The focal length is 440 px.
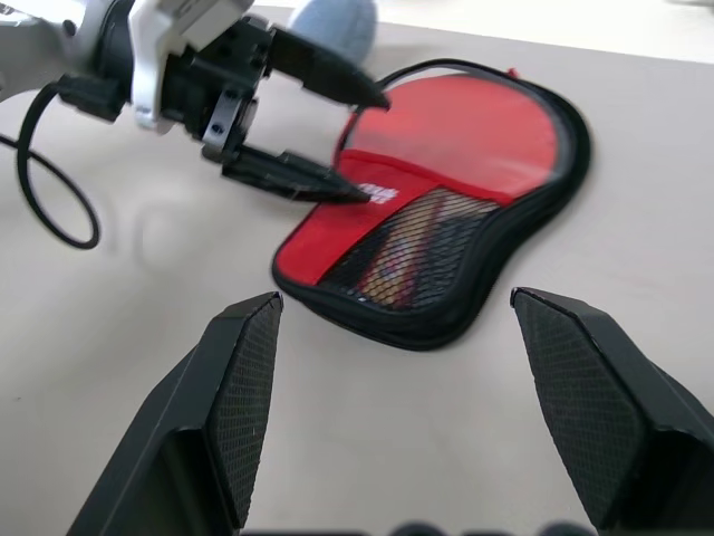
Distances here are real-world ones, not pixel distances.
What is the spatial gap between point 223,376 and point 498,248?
0.635ft

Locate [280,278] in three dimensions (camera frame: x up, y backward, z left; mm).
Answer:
(-6, -242, 38)

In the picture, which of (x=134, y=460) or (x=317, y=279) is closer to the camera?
(x=134, y=460)

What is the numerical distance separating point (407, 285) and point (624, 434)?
0.159 metres

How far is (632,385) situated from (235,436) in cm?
6.1

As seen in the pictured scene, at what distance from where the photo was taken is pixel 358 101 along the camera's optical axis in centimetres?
26.9

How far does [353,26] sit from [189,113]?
7.42 inches

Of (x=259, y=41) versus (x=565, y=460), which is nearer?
(x=565, y=460)

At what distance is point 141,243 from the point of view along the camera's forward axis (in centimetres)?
28.2

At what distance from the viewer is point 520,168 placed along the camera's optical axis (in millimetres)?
261

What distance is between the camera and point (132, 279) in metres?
0.266

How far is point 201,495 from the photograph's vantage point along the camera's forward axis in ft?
0.208

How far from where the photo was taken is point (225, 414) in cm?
6.6

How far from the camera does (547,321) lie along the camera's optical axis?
9.0 cm

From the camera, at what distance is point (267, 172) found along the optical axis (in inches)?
9.46

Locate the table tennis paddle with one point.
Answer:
(469, 124)

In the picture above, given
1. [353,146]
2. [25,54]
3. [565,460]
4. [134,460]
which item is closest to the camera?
[134,460]

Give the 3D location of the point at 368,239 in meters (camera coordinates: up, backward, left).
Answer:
(0.015, -0.243, -0.010)
